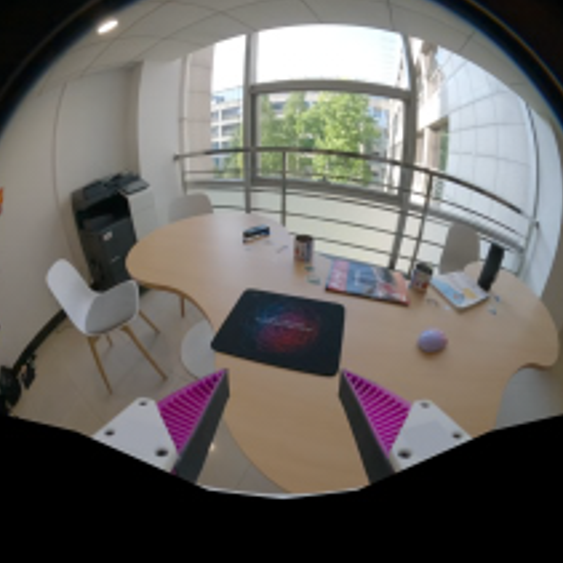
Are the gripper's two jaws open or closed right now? The two jaws are open, with a wide gap between them.
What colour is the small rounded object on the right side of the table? Light purple
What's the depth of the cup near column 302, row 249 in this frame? 83 centimetres
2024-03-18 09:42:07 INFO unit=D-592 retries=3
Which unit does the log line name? D-592
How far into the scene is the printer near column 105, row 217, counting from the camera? 149 centimetres
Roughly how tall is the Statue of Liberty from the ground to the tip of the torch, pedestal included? It is about 93 metres tall, pedestal included.
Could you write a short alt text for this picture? Gripper above a curvy wooden table by a window
